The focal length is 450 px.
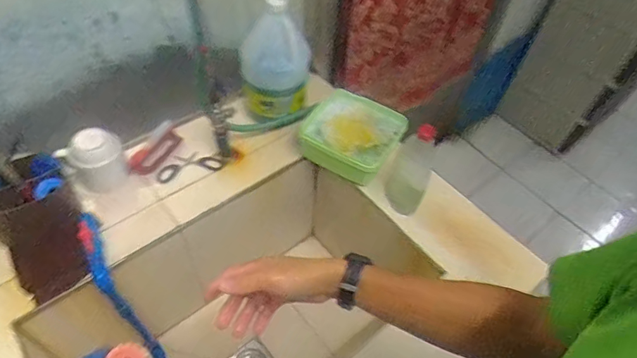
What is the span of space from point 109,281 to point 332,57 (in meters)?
0.824

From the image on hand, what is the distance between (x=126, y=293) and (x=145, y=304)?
2.25 inches

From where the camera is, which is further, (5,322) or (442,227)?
(442,227)

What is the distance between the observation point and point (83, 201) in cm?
92.6

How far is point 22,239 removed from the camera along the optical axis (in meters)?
0.783

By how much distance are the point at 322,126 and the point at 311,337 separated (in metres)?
0.525

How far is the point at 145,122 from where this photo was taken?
978 millimetres

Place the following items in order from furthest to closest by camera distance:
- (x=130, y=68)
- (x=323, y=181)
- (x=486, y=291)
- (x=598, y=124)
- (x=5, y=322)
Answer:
(x=598, y=124) → (x=323, y=181) → (x=130, y=68) → (x=5, y=322) → (x=486, y=291)

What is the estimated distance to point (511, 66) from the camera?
5.784 ft

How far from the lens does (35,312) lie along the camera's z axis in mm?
766

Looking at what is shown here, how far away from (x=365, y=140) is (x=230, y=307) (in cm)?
53.0

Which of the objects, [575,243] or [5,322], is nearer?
[5,322]

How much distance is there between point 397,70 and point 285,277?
3.906 ft

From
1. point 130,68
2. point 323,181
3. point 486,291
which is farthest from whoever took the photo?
point 323,181

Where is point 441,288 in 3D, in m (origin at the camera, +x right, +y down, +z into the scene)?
(0.142, 0.127, 0.515)

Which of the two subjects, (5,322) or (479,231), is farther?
(479,231)

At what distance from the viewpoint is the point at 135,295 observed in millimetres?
1046

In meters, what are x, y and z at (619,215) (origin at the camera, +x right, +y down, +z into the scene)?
(1.499, 0.181, 2.218)

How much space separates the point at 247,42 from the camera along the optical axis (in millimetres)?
929

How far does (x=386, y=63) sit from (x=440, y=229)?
74.7 centimetres

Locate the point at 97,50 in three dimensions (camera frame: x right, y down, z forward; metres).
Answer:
(-0.406, -0.237, 0.820)

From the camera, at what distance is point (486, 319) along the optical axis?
489 millimetres

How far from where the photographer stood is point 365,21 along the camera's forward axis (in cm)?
117.1
